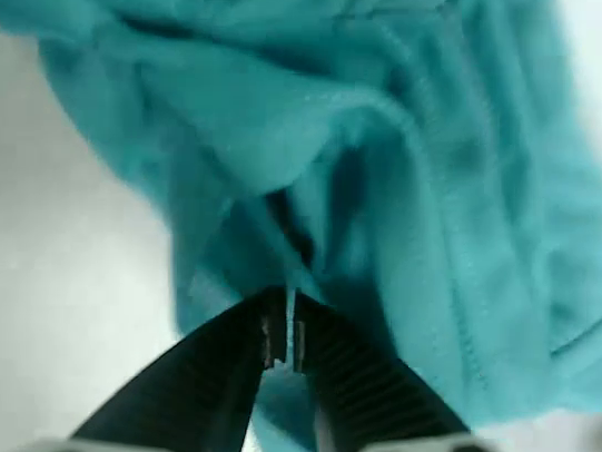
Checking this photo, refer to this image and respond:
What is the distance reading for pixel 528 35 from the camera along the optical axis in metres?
0.123

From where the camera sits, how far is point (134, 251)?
0.158 m

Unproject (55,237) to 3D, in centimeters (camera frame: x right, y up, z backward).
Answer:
(-7.6, -0.4, -15.8)

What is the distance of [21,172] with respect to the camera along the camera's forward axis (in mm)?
150

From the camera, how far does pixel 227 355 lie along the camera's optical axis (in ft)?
0.346

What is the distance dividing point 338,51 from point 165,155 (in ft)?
0.174

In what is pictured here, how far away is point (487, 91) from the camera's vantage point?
0.128 m

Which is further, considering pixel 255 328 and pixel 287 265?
pixel 287 265

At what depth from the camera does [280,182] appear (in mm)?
133

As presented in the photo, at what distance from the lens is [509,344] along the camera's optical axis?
0.503 ft

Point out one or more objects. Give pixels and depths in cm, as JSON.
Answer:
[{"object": "teal shirt", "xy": [390, 178], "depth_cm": 12.9}]

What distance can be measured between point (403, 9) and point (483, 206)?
56mm

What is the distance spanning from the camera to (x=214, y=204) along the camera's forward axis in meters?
0.138

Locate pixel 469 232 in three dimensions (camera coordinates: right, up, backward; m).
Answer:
(0.047, -0.002, -0.140)

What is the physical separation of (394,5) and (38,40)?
90mm

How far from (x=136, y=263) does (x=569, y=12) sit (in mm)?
140

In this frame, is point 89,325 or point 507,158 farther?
point 89,325

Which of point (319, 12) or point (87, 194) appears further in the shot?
point (87, 194)
